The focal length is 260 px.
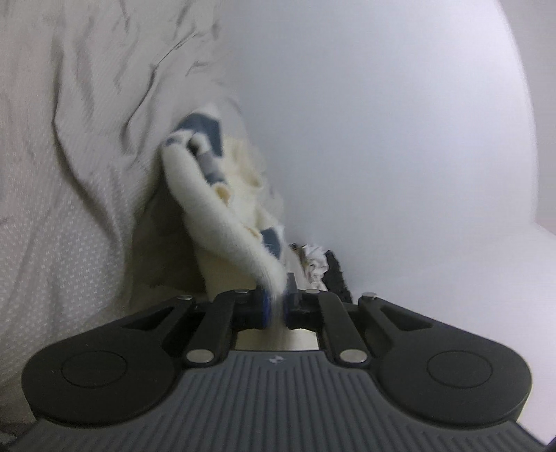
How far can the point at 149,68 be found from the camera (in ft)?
1.221

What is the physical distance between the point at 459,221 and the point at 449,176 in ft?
1.101

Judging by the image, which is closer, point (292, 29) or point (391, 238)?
point (292, 29)

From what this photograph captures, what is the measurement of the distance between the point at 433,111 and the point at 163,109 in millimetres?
1434

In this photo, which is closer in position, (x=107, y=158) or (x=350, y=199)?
(x=107, y=158)

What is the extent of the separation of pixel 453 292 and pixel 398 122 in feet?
4.529

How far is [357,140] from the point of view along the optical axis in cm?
133.2

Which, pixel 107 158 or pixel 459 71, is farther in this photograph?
pixel 459 71

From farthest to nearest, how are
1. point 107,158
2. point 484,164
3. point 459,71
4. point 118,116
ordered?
point 484,164, point 459,71, point 118,116, point 107,158

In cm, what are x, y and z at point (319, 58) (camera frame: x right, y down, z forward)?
(21.7, -85.0, 119.0)

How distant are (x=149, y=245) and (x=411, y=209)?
4.994 ft

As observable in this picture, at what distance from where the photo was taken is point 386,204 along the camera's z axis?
1.453 meters

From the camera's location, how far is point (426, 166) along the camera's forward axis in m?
1.340

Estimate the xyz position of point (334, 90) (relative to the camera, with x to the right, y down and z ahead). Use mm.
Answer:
(294, -676, 1247)

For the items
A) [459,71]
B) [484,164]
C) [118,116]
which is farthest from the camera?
[484,164]

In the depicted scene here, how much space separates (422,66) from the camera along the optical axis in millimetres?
1127

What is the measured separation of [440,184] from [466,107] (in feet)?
1.710

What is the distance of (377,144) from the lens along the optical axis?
1.329m

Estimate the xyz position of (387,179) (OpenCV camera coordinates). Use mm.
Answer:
(624, -220, 1397)

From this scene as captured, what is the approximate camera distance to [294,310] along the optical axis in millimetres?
101

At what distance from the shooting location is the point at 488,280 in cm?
157.5

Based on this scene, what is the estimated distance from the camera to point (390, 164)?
136.2 cm

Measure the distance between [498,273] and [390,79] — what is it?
1.754m
